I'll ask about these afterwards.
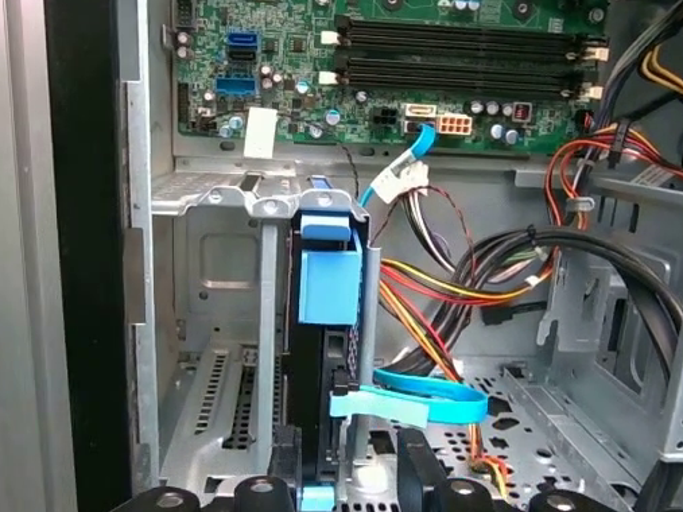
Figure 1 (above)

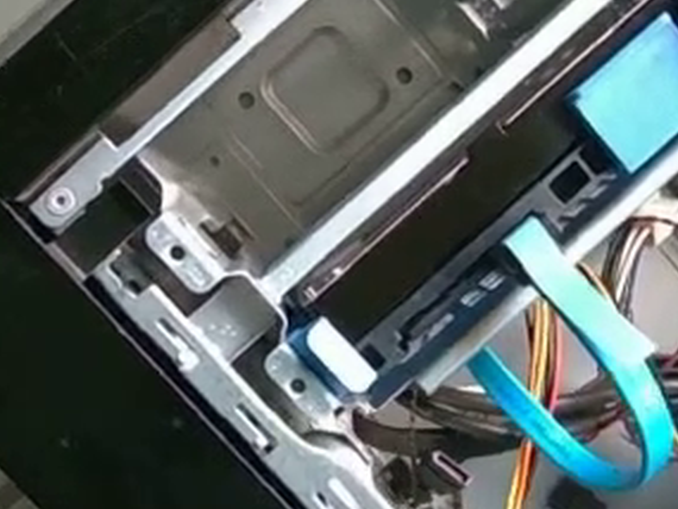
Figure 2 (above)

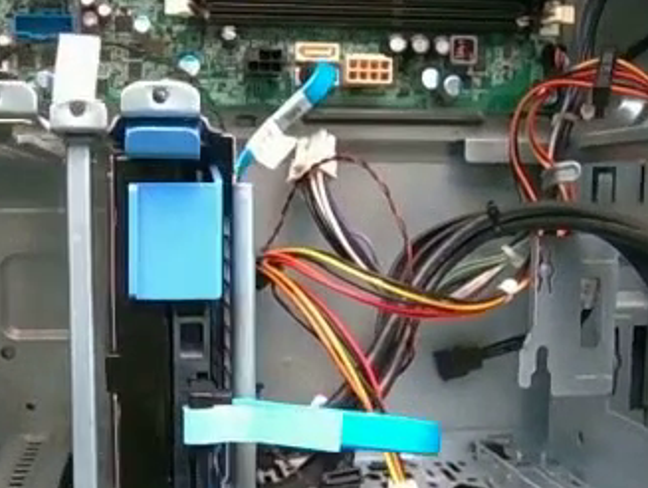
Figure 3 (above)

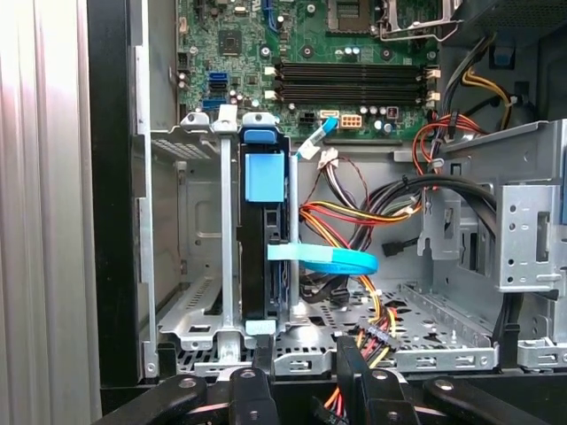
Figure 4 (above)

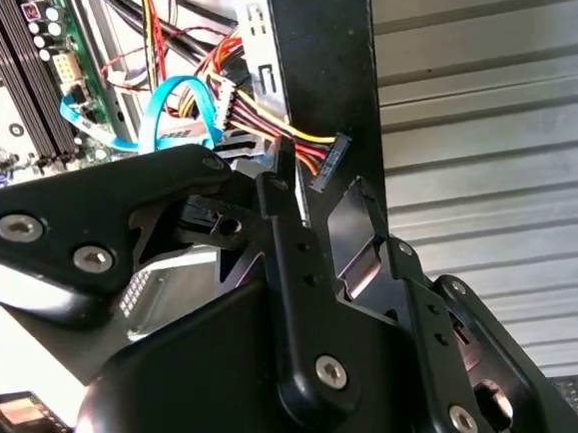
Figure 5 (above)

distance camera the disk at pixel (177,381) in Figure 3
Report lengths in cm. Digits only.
17.8
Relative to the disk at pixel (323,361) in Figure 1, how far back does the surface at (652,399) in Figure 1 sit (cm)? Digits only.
6.8
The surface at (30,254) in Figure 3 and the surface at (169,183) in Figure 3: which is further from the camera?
surface at (30,254) in Figure 3
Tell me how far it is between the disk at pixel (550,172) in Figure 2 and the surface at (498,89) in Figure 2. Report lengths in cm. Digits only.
2.0
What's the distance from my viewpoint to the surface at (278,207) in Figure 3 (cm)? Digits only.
32.7
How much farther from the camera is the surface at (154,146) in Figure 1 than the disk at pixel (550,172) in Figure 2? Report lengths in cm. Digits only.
7.0
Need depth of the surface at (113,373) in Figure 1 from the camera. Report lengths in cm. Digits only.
16.7
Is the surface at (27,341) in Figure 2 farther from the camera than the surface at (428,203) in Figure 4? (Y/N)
N
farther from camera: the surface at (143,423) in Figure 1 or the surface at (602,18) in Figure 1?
surface at (602,18) in Figure 1
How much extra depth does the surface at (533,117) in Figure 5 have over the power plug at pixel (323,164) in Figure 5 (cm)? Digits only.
17.8
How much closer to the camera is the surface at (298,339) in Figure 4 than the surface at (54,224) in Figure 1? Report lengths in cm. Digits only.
10.8
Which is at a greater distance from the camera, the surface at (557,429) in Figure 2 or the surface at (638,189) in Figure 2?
surface at (557,429) in Figure 2
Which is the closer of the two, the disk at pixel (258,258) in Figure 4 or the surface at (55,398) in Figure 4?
disk at pixel (258,258) in Figure 4
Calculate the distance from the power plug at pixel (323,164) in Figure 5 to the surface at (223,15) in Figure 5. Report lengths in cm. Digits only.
20.1
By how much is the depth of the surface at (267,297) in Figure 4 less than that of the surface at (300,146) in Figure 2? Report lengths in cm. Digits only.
14.1
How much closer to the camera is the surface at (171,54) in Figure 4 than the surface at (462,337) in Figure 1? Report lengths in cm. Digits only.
6.3
